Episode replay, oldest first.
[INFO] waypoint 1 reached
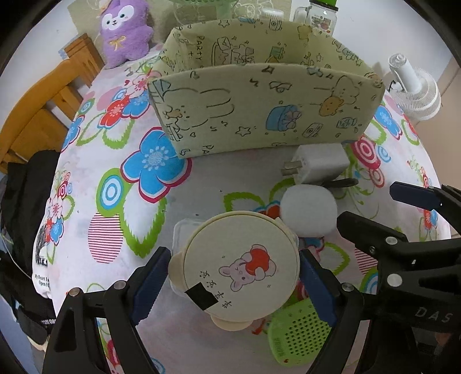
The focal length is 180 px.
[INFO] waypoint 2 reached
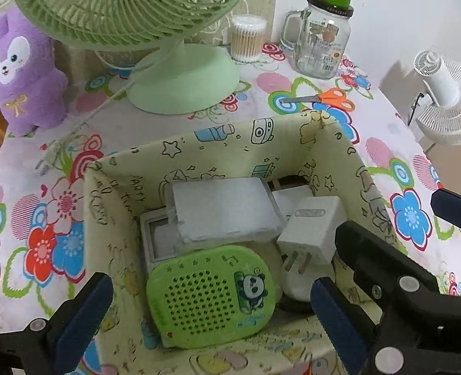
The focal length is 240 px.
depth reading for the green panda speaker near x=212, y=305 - 150 mm
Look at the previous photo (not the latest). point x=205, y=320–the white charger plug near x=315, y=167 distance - 158 mm
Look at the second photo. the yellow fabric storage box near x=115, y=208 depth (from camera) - 166 mm
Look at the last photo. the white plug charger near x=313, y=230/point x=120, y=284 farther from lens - the white plug charger near x=313, y=230
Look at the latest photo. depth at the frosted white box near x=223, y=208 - 171 mm
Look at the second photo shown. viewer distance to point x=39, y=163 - 237 mm
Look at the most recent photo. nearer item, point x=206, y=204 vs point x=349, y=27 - point x=206, y=204
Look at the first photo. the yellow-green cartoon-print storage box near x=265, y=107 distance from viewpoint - 113 mm
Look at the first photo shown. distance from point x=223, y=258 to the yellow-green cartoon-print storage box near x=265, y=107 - 106 mm
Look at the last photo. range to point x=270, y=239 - 178 mm
